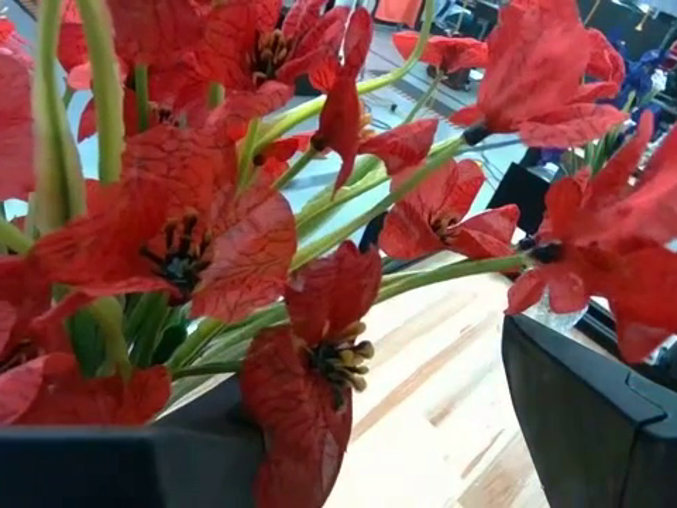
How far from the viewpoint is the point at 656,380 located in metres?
0.585

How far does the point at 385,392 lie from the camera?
45.9 centimetres

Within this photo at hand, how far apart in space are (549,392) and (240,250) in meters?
0.061

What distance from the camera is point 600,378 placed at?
68mm

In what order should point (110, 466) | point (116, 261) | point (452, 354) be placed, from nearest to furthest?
point (110, 466), point (116, 261), point (452, 354)

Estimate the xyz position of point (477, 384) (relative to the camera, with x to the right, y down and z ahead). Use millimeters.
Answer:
(158, 148, 502)

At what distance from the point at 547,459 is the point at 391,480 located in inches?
13.51

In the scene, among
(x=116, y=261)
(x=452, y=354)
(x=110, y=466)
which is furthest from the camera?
(x=452, y=354)

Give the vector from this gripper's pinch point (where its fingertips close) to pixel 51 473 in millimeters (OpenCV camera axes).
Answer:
(-43, -3, -70)

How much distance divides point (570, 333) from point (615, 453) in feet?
2.140

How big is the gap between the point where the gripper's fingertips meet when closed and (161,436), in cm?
7.9

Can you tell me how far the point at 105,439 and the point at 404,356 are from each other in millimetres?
490

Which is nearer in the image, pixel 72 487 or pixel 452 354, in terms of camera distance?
pixel 72 487

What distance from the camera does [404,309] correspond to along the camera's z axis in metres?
0.570

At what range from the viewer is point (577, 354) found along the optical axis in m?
0.077

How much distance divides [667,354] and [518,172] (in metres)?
1.138

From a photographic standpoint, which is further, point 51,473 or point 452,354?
point 452,354

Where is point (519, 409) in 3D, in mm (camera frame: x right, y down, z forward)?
(38, 32, 91)

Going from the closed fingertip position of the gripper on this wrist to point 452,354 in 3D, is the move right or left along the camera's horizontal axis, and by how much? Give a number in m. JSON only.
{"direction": "right", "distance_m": 0.114}

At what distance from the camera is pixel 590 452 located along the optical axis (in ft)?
0.216

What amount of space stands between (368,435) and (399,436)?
3.1cm

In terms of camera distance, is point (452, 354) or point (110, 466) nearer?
point (110, 466)

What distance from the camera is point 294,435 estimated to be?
0.228 ft

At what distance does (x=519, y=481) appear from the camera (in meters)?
0.415

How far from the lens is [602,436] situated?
0.062m

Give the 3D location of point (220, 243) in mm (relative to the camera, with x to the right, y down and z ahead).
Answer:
(-20, -2, 83)
